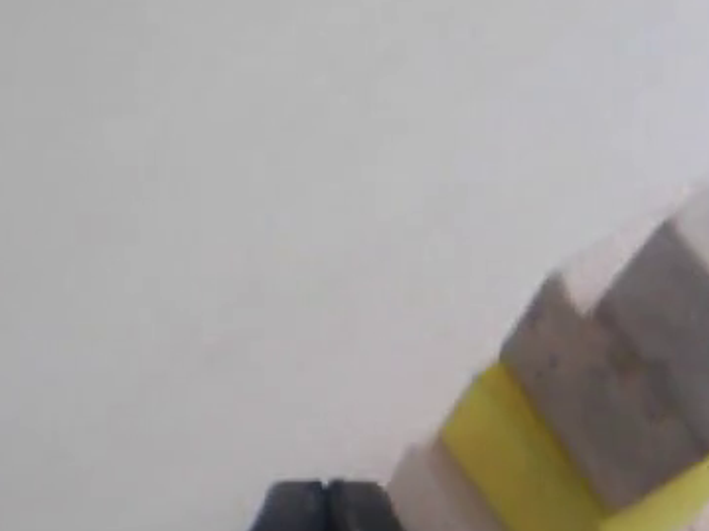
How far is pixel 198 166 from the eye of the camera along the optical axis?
0.428 m

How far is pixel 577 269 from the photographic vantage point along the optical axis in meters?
0.217

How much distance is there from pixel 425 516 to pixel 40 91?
25.3cm

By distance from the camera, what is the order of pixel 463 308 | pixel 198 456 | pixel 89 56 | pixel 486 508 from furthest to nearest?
pixel 89 56 > pixel 463 308 > pixel 198 456 > pixel 486 508

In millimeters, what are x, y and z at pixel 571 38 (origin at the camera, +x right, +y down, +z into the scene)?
(104, -109, 477)

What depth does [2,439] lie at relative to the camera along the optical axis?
1.218 feet

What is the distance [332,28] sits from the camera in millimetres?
465

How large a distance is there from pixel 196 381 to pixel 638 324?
22.8 cm

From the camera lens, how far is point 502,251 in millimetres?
427

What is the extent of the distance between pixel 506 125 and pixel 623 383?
0.850 ft

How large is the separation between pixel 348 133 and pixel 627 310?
10.22 inches

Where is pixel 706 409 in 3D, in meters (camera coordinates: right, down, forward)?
(0.069, 0.028, 0.194)

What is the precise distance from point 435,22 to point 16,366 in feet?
0.819

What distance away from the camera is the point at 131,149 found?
428 mm

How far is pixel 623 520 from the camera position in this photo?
0.243m

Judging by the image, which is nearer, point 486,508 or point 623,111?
point 486,508

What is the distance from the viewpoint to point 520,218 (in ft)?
1.427

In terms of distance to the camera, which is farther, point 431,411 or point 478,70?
point 478,70

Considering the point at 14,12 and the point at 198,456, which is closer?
the point at 198,456

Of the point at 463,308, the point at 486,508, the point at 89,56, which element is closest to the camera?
the point at 486,508

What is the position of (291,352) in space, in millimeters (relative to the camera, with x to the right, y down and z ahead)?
(-26, 36, 398)

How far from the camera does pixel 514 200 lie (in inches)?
17.26

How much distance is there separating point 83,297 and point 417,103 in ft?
0.573
